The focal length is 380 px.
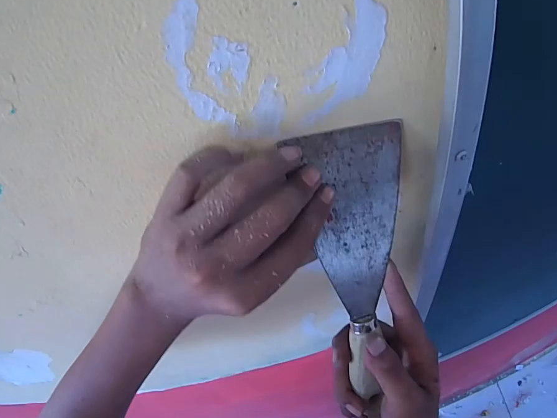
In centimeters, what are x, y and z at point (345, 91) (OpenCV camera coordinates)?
(3.5, -6.0, 18.9)

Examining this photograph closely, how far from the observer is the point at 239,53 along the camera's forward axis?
0.16 m

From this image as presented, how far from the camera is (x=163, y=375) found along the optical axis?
0.44 metres

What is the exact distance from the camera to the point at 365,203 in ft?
0.72

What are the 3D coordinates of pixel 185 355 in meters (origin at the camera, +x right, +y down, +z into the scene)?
(-0.105, 0.168, 0.409)

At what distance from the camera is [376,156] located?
0.697 ft

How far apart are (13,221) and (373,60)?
0.23 m

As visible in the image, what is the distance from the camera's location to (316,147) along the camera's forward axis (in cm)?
20.6

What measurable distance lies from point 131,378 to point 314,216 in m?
0.17

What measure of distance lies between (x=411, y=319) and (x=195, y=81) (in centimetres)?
19.1

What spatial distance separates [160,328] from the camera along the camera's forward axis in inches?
8.95

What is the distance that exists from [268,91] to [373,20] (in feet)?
0.21

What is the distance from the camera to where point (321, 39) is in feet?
0.54

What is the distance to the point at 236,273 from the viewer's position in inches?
6.86

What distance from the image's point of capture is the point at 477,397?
142.6cm

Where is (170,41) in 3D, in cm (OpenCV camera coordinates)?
(-4.7, -7.2, 15.0)
